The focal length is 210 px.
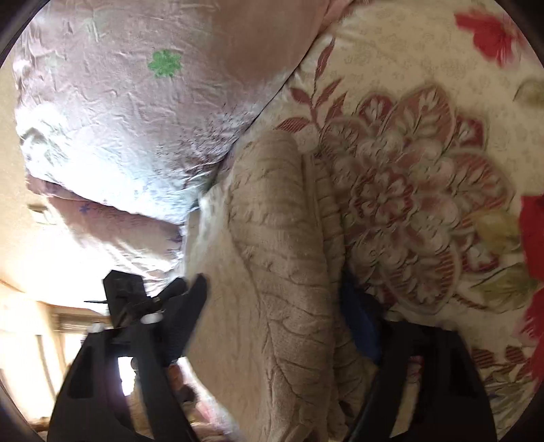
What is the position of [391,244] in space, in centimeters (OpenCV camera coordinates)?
(5.8, 1.1, 8.9)

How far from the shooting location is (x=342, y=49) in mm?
108

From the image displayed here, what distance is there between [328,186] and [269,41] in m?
0.120

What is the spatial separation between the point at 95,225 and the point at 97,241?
50 mm

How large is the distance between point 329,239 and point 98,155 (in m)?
0.217

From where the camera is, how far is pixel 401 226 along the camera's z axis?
8.6 centimetres

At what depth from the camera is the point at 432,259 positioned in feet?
0.234

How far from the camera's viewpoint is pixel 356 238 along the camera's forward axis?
0.348ft

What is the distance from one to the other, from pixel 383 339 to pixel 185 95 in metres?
0.200

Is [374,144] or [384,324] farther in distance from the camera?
[374,144]

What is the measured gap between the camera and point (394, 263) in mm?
87

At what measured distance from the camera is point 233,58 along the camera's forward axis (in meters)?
0.121

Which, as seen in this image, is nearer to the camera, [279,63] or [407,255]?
[407,255]

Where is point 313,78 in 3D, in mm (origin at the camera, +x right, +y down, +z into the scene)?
(33, -112, 134)

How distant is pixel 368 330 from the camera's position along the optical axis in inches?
2.71

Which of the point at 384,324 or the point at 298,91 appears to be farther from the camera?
the point at 298,91

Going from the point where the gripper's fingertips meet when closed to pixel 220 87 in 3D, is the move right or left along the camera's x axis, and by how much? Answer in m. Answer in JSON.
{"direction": "left", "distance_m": 0.043}

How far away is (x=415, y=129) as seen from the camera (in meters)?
0.077

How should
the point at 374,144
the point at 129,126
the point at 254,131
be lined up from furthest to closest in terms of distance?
the point at 254,131, the point at 129,126, the point at 374,144

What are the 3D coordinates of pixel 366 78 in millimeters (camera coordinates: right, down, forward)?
(58, -88, 97)

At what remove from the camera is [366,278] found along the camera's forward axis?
9.9 cm

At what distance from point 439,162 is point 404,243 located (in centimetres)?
4.2

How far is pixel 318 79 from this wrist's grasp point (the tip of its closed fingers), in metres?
0.148

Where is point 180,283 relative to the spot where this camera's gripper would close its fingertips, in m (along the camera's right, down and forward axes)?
(-0.081, 0.019, 0.037)

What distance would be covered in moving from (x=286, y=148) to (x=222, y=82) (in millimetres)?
91

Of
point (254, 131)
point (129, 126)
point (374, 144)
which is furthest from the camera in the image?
point (254, 131)

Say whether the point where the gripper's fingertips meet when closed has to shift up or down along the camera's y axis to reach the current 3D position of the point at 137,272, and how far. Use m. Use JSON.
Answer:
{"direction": "down", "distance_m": 0.090}
